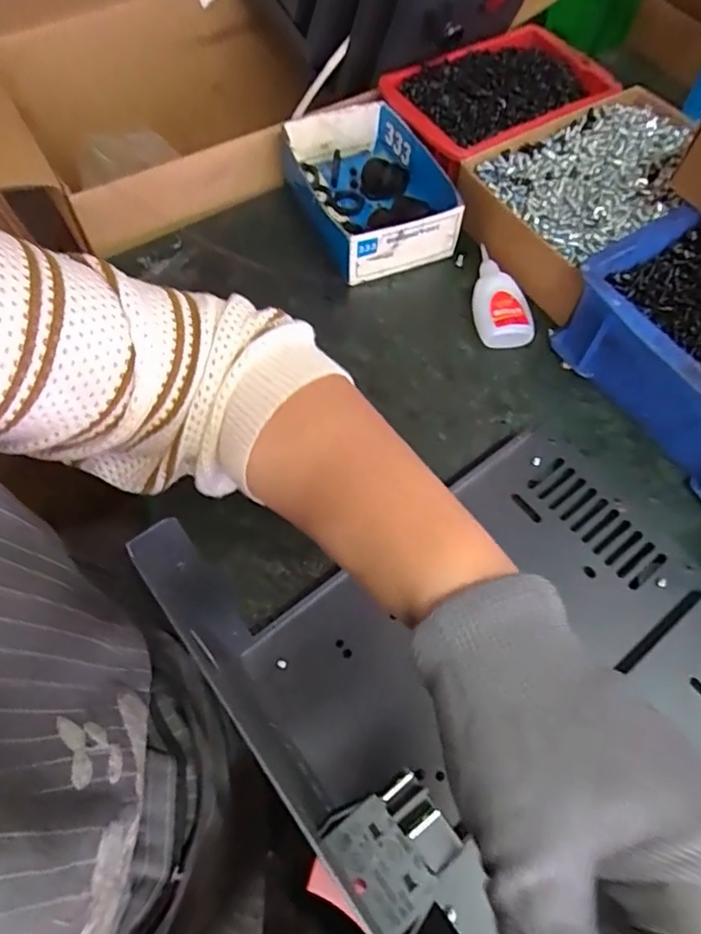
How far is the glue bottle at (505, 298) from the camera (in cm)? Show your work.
Edges: (483, 245), (509, 349)
Physical size: about 8.8 cm
Size in pixels = sqrt((509 - 483)^2 + (349 - 245)^2) = 107 px
Focal length: about 570 px
Depth = focal length * physical size / size in pixels = 570 * 8.8 / 107 = 46.9 cm
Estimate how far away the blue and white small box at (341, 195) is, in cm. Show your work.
Edges: (323, 111), (416, 269)
Physical size: about 16.2 cm
Size in pixels = sqrt((416 - 323)^2 + (269 - 111)^2) = 183 px
Depth = focal length * physical size / size in pixels = 570 * 16.2 / 183 = 50.5 cm
